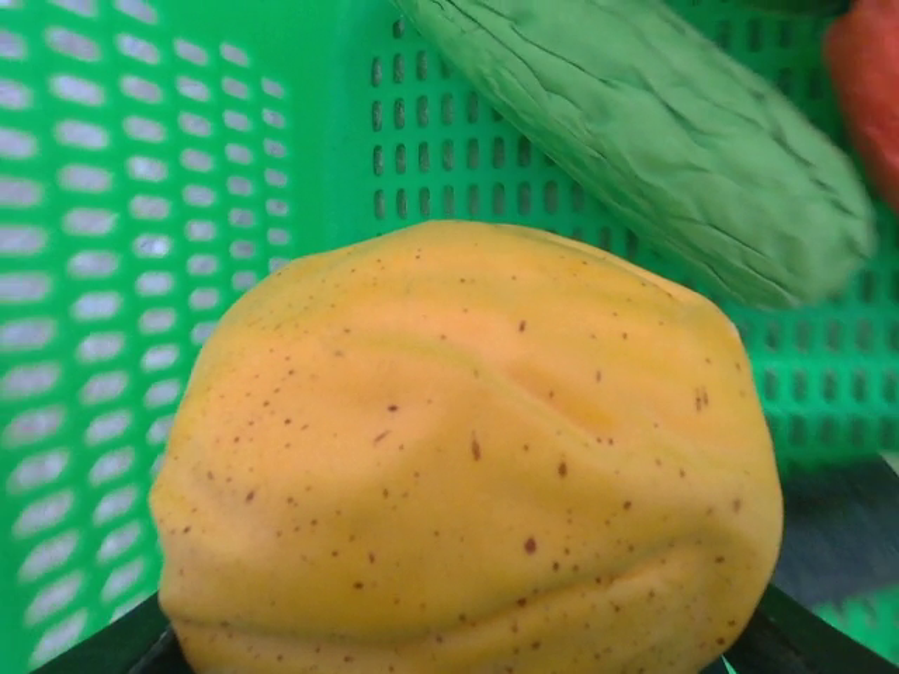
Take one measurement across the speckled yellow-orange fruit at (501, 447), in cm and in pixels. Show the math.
Physical size ≈ 7.2 cm
Opposite edges: (167, 447), (771, 447)
Size in pixels = 771 - 167 = 604 px
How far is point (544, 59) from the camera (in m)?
0.104
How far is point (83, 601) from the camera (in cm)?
9.4
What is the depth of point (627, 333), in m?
0.063
